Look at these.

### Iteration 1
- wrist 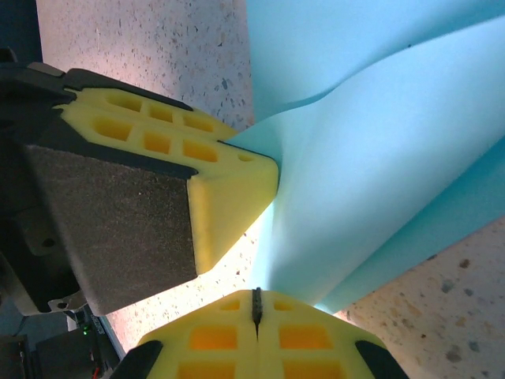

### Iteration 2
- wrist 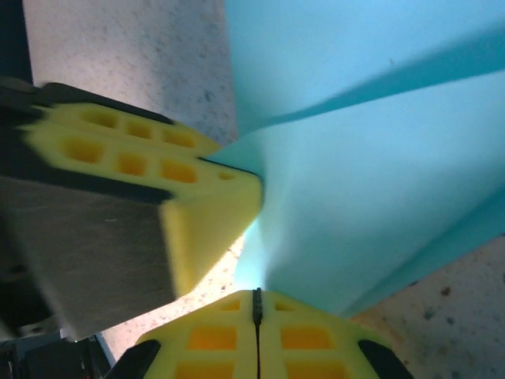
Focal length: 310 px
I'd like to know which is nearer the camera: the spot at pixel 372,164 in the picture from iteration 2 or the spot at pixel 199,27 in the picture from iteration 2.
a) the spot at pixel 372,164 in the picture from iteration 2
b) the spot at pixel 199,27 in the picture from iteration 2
a

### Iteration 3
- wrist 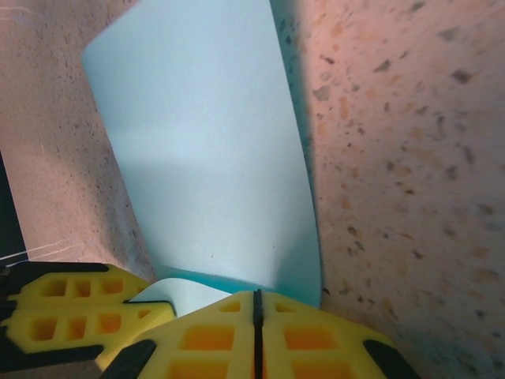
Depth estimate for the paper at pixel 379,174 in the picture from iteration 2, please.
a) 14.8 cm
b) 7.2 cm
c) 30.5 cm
b
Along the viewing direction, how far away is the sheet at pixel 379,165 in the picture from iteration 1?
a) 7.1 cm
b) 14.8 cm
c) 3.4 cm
a
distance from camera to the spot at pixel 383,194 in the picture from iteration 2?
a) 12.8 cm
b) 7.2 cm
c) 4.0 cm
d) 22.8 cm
b
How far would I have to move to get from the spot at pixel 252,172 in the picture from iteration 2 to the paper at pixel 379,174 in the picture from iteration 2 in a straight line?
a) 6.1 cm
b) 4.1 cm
b
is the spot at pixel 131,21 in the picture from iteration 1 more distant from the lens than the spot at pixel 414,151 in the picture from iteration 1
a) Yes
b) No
a
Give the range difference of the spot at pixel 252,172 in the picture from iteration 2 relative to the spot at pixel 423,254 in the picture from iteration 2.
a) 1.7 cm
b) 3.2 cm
b
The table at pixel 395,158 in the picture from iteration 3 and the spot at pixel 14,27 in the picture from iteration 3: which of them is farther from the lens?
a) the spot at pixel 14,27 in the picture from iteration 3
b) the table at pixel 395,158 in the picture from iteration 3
a
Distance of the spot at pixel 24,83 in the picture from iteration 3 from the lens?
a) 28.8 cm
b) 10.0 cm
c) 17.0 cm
a
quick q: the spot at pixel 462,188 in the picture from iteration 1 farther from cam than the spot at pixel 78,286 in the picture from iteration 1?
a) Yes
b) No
b
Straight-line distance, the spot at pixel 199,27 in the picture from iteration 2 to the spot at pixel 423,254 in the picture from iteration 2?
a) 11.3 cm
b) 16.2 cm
a
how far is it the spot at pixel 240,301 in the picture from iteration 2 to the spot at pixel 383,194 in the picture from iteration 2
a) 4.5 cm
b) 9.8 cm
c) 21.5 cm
a
